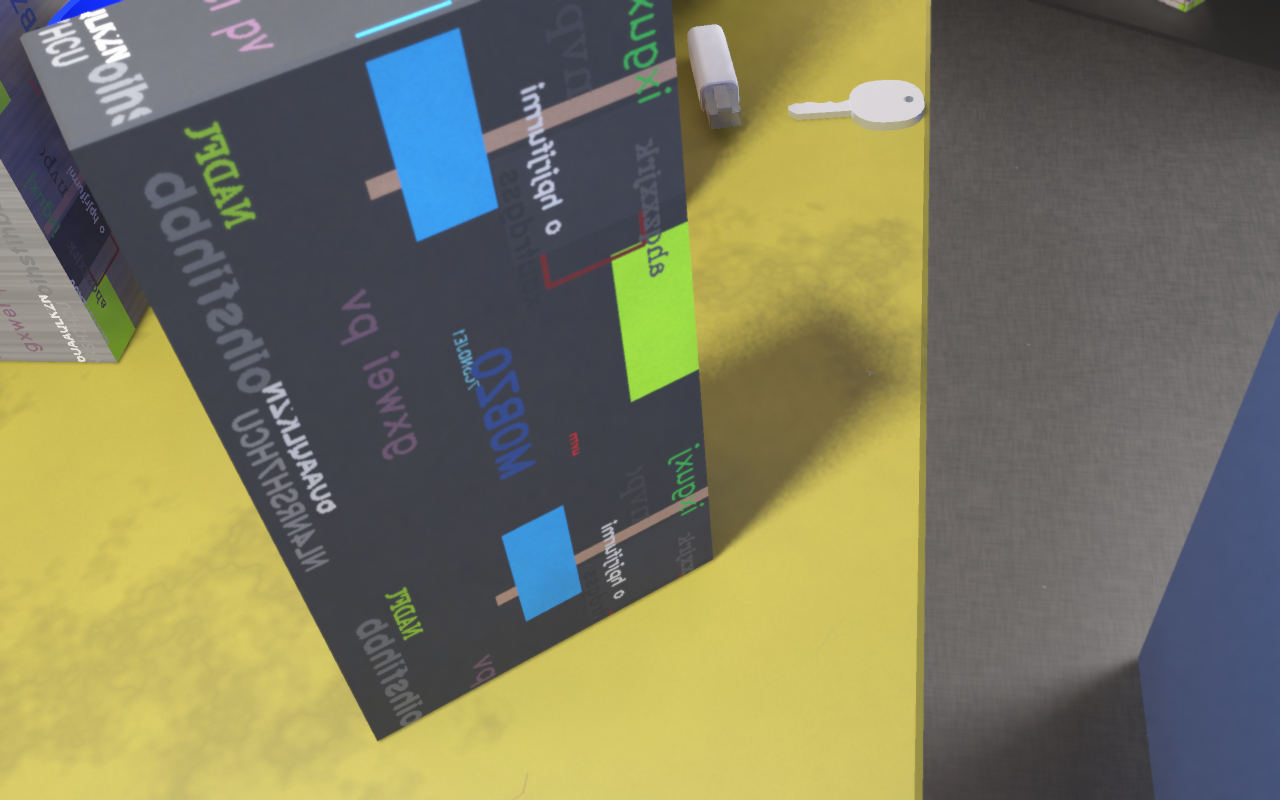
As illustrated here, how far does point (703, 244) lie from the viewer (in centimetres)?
41.7

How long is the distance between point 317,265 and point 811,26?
0.350 meters

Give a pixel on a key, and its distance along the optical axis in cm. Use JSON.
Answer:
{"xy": [871, 106], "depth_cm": 45.6}

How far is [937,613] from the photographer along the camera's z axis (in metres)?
1.162

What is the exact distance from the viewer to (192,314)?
0.650 ft

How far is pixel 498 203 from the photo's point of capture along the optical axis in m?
0.216

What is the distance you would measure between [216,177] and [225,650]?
176mm

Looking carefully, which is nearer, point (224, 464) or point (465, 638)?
point (465, 638)

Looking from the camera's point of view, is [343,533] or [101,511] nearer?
[343,533]

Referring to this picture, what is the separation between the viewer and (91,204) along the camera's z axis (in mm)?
385

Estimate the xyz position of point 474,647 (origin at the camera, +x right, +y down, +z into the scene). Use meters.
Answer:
(-0.040, 0.060, 0.297)

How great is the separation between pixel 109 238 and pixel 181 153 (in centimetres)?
24.0

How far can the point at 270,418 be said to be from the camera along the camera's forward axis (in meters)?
0.220

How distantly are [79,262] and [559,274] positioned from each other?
21.6 centimetres

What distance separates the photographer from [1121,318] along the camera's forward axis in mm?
1402

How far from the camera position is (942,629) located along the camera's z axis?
115.0 cm

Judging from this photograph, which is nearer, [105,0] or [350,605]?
[350,605]

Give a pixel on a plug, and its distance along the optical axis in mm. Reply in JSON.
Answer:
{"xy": [714, 76], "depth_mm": 461}

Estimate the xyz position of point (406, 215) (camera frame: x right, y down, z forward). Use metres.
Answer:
(-0.040, -0.031, 0.207)
